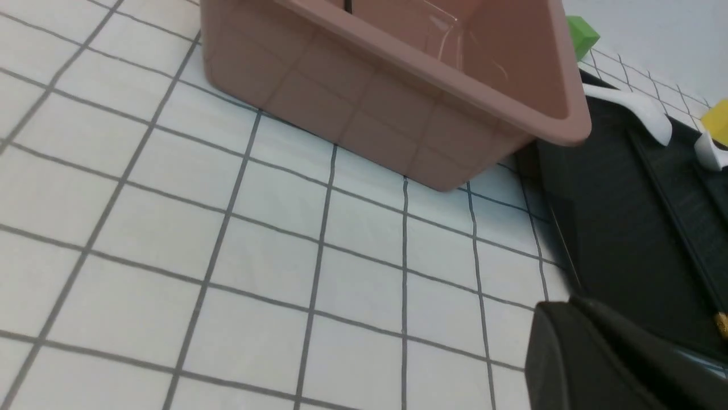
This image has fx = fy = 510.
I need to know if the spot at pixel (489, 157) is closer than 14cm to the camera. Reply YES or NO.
NO
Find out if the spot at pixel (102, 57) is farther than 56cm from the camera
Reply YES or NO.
NO
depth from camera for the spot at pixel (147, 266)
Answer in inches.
I'd estimate 8.4in.
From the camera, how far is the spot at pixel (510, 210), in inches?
Estimated at 13.6in.
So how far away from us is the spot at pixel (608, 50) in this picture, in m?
Close to 0.639m.
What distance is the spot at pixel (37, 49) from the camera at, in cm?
Roughly 25.6cm from the viewpoint.
